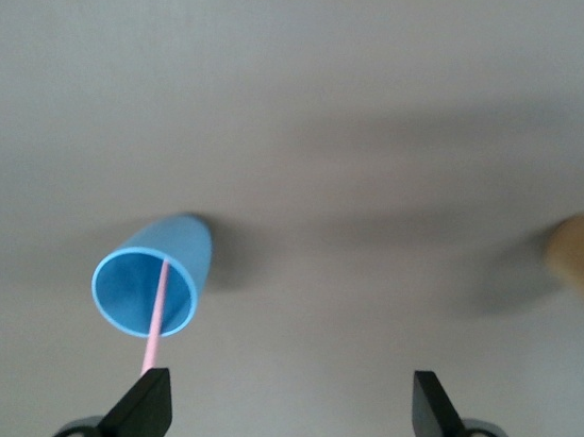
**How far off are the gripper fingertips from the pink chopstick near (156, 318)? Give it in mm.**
161

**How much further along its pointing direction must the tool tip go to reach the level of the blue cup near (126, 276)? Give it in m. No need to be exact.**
0.17

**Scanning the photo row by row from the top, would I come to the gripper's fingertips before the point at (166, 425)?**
yes

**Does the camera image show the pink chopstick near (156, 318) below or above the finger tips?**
above

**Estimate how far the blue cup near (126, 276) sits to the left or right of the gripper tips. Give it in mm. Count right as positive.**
-150

